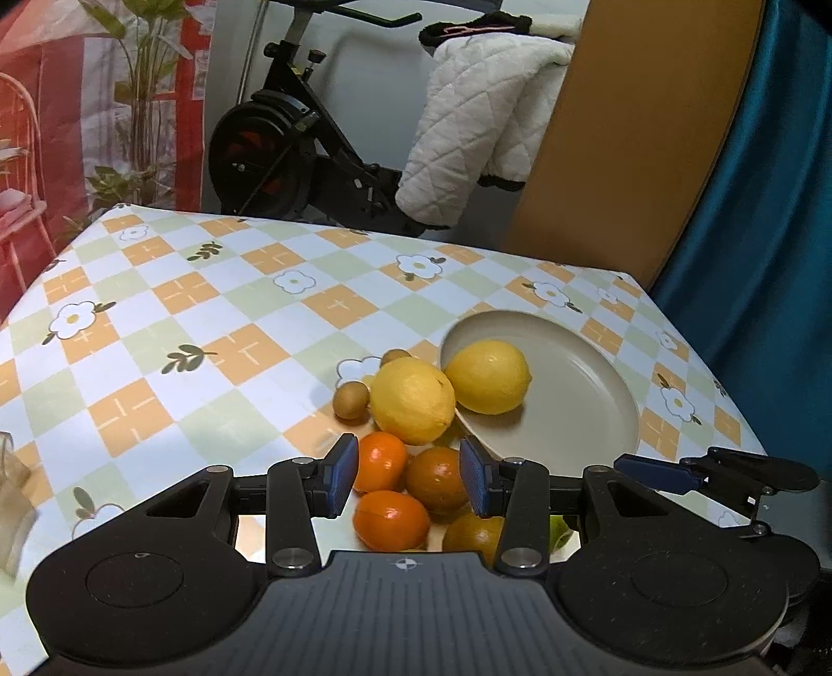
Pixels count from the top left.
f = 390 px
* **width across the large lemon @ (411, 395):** 0.057 m.
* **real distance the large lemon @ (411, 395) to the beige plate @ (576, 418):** 0.173 m.
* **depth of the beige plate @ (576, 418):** 0.321 m.
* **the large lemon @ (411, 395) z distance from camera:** 0.240 m.
